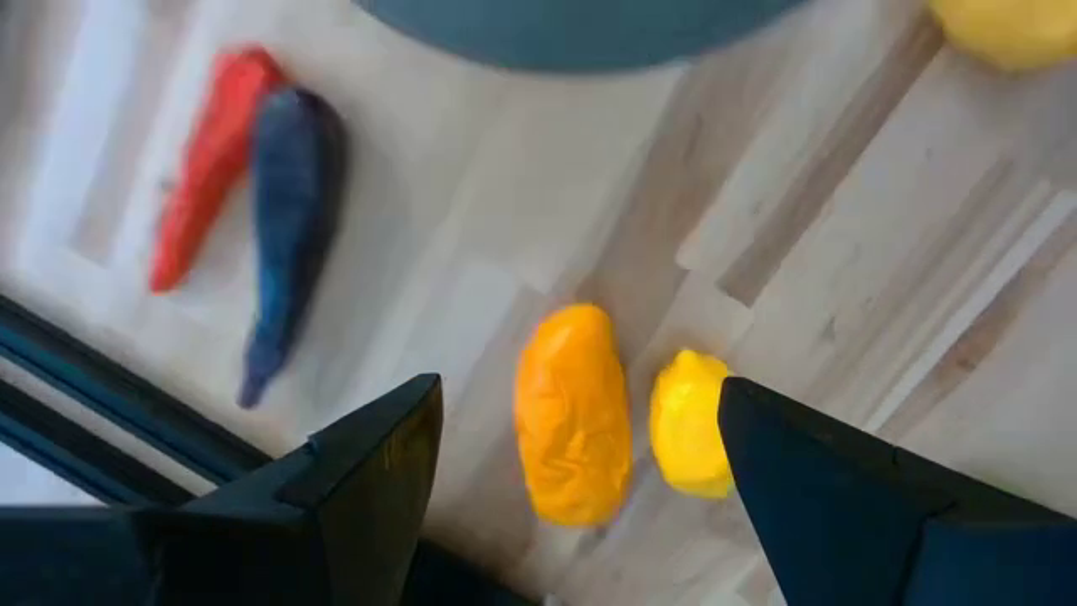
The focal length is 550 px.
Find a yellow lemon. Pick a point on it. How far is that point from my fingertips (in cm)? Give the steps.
Where the fingertips would meet: pixel (593, 403), depth ≈ 11.0 cm
Yellow lemon: pixel (685, 438), depth ≈ 24.1 cm
Forward = object depth − fingertip depth = 24.1 − 11.0 = 13.1 cm
Right of the fingertips ≈ 5.3 cm
Down from the fingertips ≈ 3.9 cm
Straight-line distance = √(forward² + right² + down²) = √(13.1² + 5.3² + 3.9²) = 14.7 cm
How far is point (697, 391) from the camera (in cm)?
23.9
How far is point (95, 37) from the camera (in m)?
0.28
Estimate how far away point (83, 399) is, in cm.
31.3
